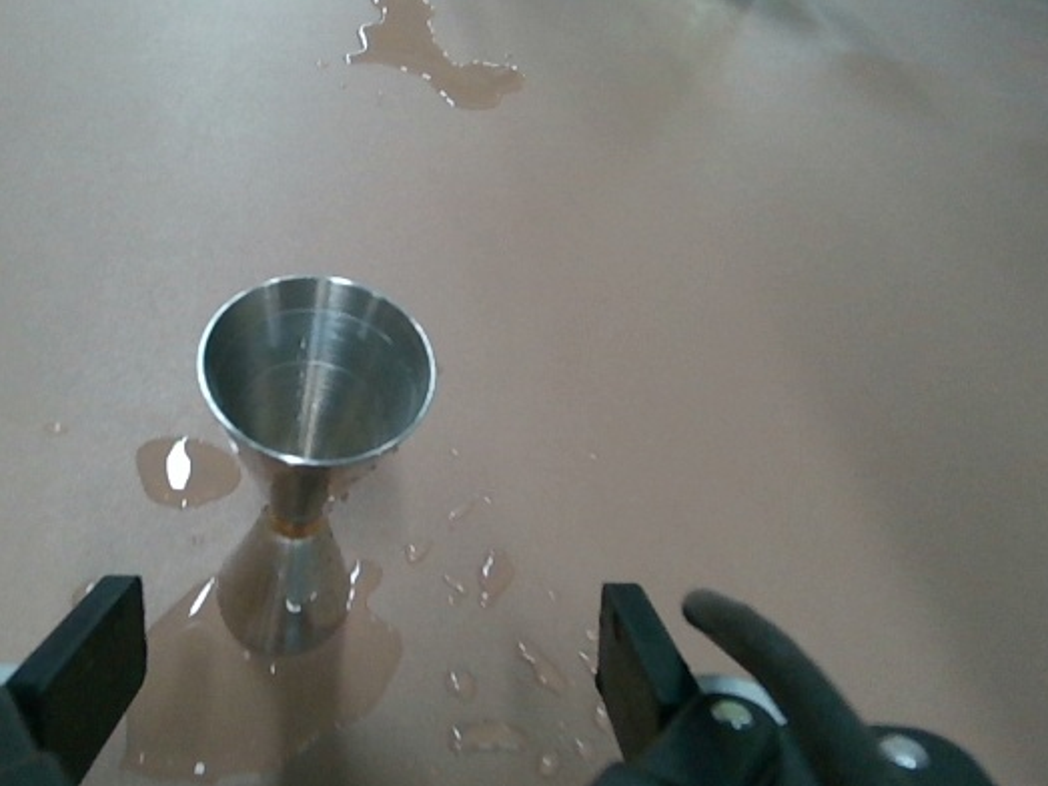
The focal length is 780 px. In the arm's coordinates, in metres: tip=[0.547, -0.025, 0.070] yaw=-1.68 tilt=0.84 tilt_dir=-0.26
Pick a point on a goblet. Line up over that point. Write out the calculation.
Goblet: at (315, 369)
Going straight down, the gripper lands at: (341, 728)
Offset right in the picture ≈ -0.018 m
Offset up in the picture ≈ 0.050 m
Picture right, in the arm's axes = (cos(yaw), sin(yaw)) = (cos(-1.68), sin(-1.68)) = (-0.109, -0.994)
Picture up, in the arm's axes = (-sin(yaw), cos(yaw)) = (0.994, -0.109)
Move = offset right × picture right + offset up × picture up = -0.018 × (-0.109, -0.994) + 0.050 × (0.994, -0.109) = (0.052, 0.012) m
Goal = tip + move = (0.547, -0.025) + (0.052, 0.012) = (0.599, -0.013) m
Length of the move = √(0.052² + 0.012²) = 0.053 m
Lined up to begin with (within 0.02 m)? 0.053 ≥ 0.02, so no
